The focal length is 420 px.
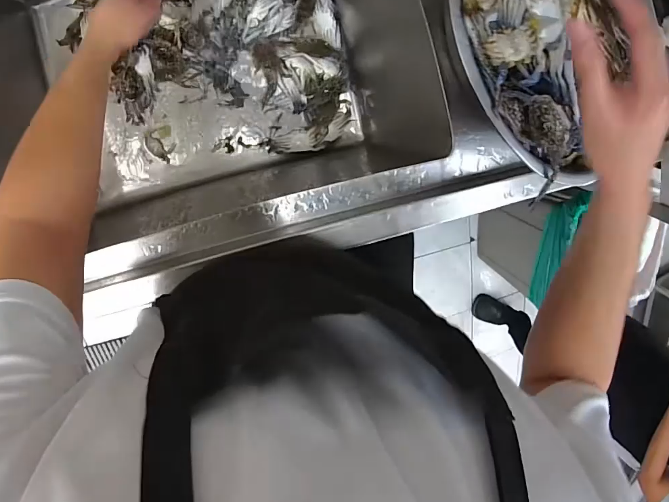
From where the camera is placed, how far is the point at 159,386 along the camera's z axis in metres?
0.194

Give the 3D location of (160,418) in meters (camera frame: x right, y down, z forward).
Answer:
(-0.080, 0.080, 0.173)

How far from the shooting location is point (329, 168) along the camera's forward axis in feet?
2.757

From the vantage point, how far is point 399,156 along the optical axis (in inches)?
34.09

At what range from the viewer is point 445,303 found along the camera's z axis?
5.538ft

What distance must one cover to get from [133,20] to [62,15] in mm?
430

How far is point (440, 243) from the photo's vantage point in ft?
5.064

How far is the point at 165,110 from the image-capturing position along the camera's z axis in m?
0.740

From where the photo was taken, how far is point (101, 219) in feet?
2.552

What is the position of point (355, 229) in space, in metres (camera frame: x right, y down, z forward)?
(0.026, -0.026, 0.509)

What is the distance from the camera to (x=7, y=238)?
230 mm

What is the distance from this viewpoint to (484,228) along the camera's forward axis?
152.9 cm

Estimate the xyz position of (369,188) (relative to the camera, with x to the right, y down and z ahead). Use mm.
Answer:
(45, -78, 522)

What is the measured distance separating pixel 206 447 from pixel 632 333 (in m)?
1.164
